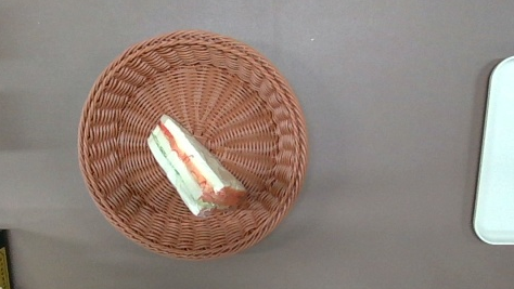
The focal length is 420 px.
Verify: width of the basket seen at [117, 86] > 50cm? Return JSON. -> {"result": false}
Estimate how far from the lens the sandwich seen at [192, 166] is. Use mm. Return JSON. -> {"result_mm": 500}
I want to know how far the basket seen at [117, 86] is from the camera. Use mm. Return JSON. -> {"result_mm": 541}
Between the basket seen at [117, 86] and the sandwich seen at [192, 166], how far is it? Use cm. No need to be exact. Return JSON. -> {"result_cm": 15}
